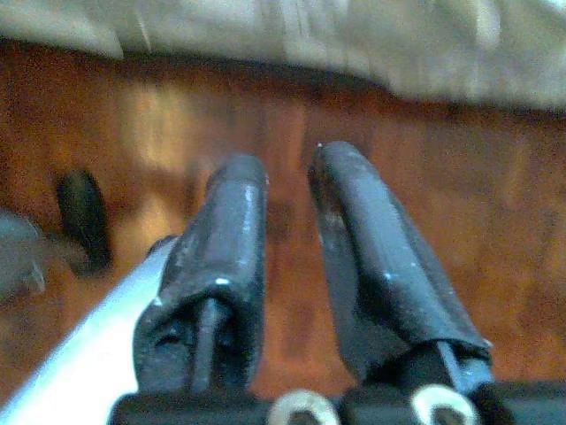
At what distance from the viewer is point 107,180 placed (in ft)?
2.098

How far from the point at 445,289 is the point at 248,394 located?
40 millimetres

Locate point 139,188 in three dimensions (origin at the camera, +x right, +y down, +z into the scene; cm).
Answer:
(-25.8, -4.0, 64.6)

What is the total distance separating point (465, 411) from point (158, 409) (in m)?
0.045

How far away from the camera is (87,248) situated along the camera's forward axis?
64.6cm

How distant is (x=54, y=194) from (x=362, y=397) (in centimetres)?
71.5

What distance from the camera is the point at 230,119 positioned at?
0.629 metres

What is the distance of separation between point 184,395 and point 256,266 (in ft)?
0.076

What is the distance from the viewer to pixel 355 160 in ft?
0.266

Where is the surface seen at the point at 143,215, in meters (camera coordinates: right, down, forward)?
(-0.253, 0.011, 0.653)

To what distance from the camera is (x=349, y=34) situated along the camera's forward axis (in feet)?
1.225

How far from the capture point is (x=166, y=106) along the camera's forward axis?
2.034 feet

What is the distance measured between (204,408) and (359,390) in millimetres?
25

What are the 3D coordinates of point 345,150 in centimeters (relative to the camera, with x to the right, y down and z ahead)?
(1.6, -1.5, 8.7)

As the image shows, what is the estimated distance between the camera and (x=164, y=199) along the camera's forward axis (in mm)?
651

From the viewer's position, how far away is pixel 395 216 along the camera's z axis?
0.066 m

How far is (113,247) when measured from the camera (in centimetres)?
65.8
